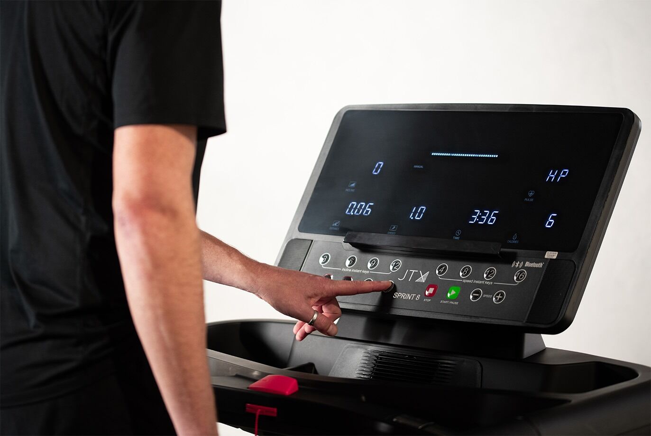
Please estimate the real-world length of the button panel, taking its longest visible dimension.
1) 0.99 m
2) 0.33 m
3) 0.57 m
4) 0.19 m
2)
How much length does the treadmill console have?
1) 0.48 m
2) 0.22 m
1)
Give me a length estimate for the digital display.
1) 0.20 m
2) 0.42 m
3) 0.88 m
2)
